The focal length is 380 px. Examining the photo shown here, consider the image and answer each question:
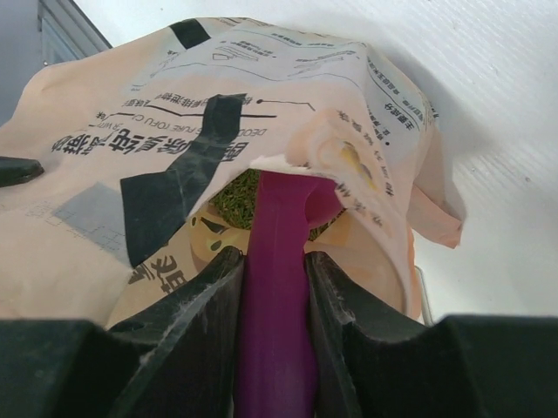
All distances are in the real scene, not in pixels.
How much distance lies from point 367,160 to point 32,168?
0.454 feet

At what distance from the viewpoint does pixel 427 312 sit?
0.997 ft

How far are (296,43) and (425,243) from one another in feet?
0.568

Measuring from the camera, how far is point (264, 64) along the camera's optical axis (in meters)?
0.191

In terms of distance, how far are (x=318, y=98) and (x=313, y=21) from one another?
0.158 m

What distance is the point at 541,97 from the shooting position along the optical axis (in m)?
0.206

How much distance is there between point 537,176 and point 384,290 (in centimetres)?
15.1

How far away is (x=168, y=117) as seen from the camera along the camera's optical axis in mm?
164

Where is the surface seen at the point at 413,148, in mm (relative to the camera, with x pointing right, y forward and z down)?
(66, 183, -30)

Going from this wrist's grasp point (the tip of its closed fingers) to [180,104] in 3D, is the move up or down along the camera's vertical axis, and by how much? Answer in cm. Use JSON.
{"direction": "up", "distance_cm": 6.5}

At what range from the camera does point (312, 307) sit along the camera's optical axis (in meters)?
0.106

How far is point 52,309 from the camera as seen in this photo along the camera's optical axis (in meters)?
0.103

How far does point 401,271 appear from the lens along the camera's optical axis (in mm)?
136

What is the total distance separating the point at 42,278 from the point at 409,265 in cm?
12.1

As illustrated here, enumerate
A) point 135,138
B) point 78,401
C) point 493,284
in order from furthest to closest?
point 493,284, point 135,138, point 78,401

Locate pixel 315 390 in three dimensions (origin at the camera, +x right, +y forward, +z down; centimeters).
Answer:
(0.9, 9.6, 4.7)

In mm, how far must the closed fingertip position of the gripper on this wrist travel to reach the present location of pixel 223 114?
61

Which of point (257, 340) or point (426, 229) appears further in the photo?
point (426, 229)

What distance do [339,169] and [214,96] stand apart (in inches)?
2.83

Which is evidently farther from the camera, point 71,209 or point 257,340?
point 71,209

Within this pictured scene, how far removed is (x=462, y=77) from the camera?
22.8 centimetres

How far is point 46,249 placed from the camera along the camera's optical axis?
111mm

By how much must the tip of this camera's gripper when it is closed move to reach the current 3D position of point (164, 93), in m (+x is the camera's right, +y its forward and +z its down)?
(-0.054, 0.031, -0.073)

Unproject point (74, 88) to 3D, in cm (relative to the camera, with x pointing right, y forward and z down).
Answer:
(-11.1, 20.4, -6.6)

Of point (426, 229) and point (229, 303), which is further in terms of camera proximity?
point (426, 229)

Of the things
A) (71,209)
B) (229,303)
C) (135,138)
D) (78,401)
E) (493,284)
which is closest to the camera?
(78,401)

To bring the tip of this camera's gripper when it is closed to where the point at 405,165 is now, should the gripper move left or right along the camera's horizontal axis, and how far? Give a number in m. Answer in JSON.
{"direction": "right", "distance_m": 0.062}
